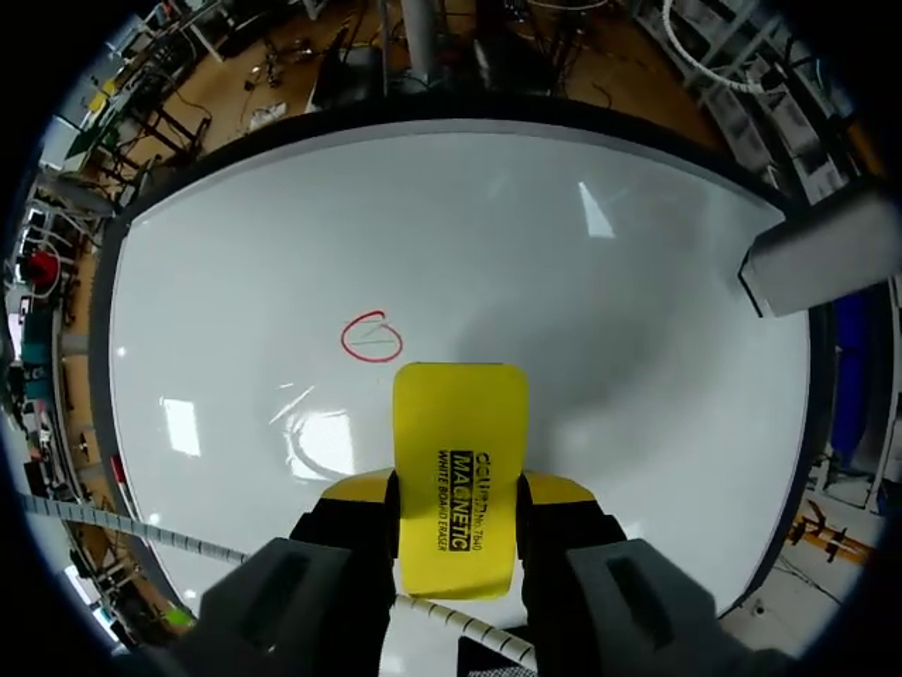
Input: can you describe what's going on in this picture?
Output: a gripper is holding a whiteboard eraser over a glossy white surface with a dark border. there's a hand-drawn loop on the surface, along with some bright reflections. around the edges you can see a cluttered room with cables, shelves and equipment.
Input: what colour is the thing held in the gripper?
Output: yellow, with some black printing
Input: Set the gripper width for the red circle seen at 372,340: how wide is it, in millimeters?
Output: 31
